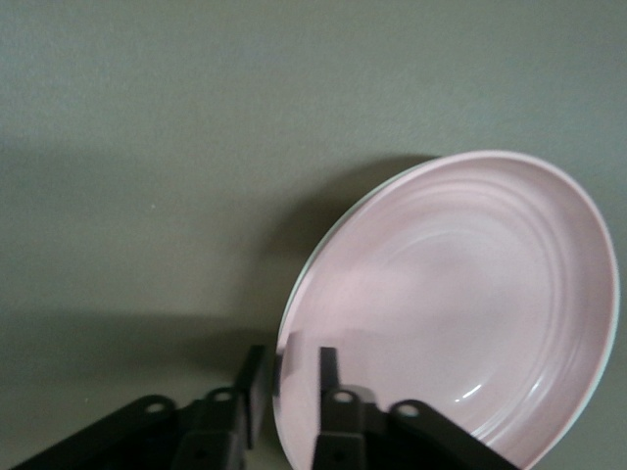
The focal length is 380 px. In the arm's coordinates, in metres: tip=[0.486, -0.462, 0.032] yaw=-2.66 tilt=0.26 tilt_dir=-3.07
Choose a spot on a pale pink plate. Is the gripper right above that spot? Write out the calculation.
Pale pink plate: at (460, 291)
Spot straight below the gripper: (290, 375)
Offset right in the image ≈ 0.089 m
Offset up in the image ≈ 0.028 m
Image right, in the arm's axes = (cos(yaw), sin(yaw)) = (cos(-2.66), sin(-2.66)) = (-0.886, -0.463)
Image up, in the arm's axes = (-sin(yaw), cos(yaw)) = (0.463, -0.886)
Move = offset right · image right + offset up · image up = 0.089 · (-0.886, -0.463) + 0.028 · (0.463, -0.886) = (-0.066, -0.066) m
New position = tip + move = (0.486, -0.462) + (-0.066, -0.066) = (0.420, -0.528) m
Distance to move = √((-0.066)² + (-0.066)²) = 0.093 m
Lined up (within 0.02 m)? 0.093 ≥ 0.02, so no
